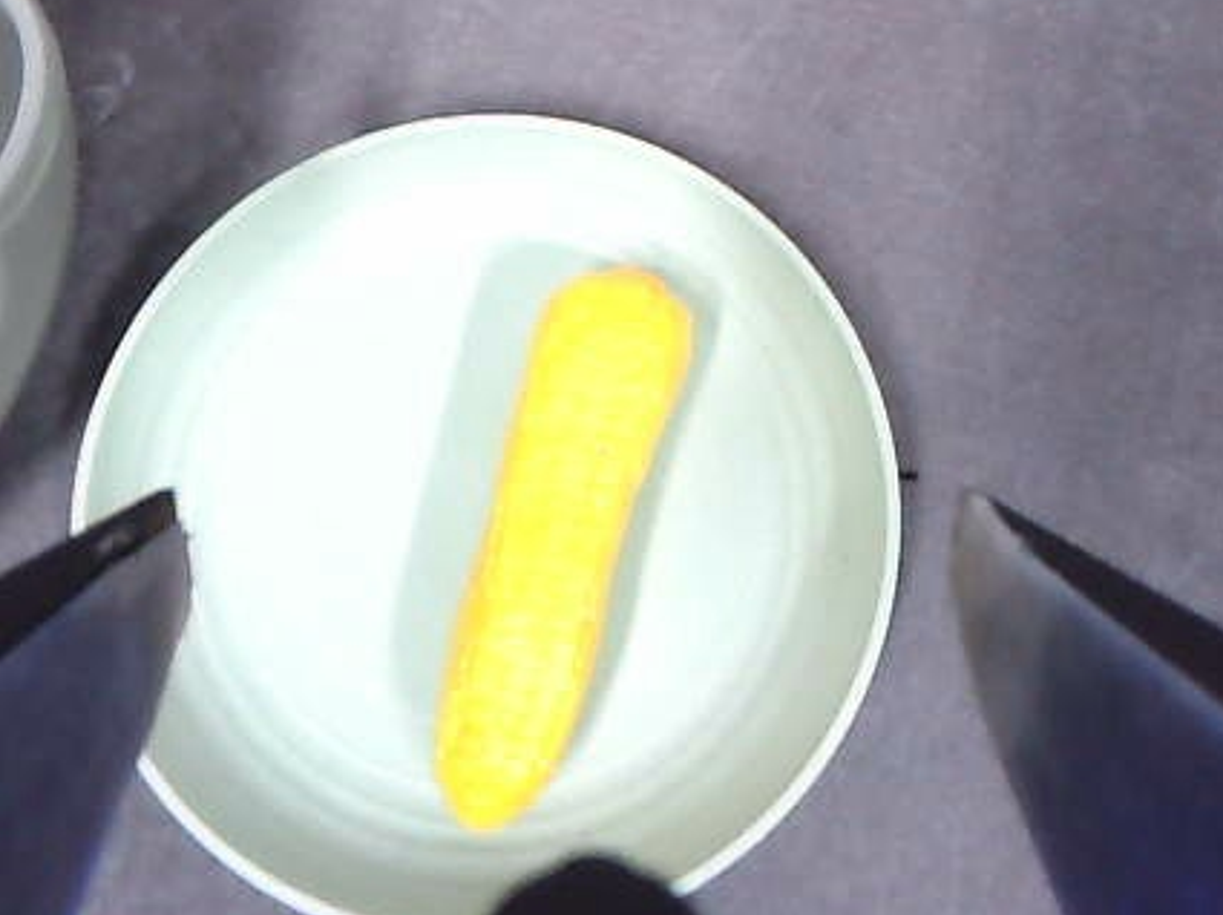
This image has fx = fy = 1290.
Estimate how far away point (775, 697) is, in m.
0.32
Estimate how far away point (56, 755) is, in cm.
9.5
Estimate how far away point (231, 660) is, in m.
0.33
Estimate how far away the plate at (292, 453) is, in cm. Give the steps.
Actual span ≈ 18.5 cm
Edges: (388, 132), (582, 848)
Span in pixels = √((582 - 388)² + (848 - 132)²) = 742 px
Depth = focal length · actual span / span in pixels = 1290 · 18.5 / 742 = 32.2 cm
